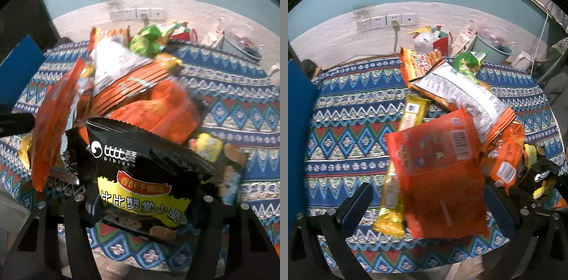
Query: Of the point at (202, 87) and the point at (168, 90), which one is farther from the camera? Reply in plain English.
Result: The point at (202, 87), by depth.
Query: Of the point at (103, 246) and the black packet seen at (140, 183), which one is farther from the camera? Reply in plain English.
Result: The point at (103, 246), by depth.
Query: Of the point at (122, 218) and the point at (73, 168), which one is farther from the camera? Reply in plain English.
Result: The point at (73, 168), by depth.
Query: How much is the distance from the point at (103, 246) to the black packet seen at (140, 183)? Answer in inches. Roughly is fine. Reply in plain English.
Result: That's roughly 4 inches.
